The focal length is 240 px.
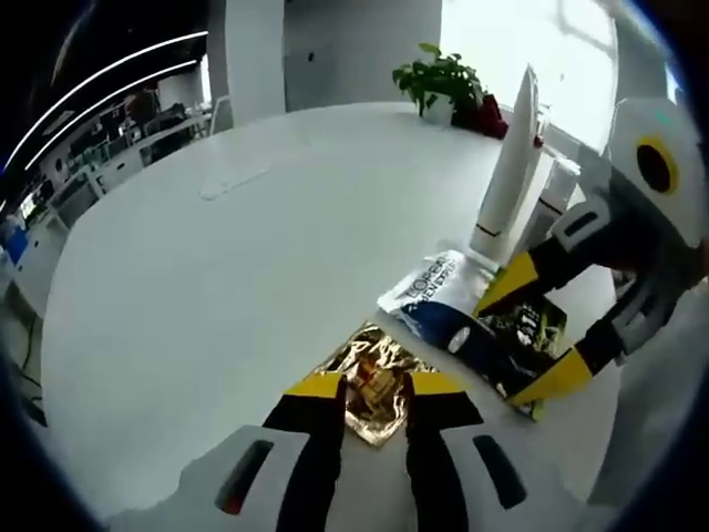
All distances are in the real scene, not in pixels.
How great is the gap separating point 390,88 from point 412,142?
2.257 metres

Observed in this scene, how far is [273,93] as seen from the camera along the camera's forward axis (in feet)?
6.826

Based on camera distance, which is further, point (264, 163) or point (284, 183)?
point (264, 163)

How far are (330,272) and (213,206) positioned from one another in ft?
0.721

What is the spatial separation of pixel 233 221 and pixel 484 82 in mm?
2415

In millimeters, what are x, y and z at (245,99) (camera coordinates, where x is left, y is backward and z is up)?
(1263, -1875, 1838)

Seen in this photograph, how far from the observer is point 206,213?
0.885 feet

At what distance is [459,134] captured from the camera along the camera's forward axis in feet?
2.151

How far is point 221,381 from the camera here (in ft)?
0.417

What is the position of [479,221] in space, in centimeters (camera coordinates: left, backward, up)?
(-11.6, -20.4, 4.3)

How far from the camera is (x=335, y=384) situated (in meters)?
0.087

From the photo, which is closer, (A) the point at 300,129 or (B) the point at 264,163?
(B) the point at 264,163

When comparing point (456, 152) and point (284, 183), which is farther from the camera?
point (456, 152)

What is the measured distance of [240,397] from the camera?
12.2 cm

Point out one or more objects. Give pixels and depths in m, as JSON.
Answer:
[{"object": "gold sachet", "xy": [374, 381], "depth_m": 0.136}, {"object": "white tube", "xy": [510, 165], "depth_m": 0.149}, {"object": "blue-white sachet", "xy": [453, 309], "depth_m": 0.171}, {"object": "white table", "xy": [199, 278], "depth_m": 0.190}]

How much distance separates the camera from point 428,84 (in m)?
0.656

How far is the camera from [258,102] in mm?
2022

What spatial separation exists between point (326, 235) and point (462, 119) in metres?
0.929
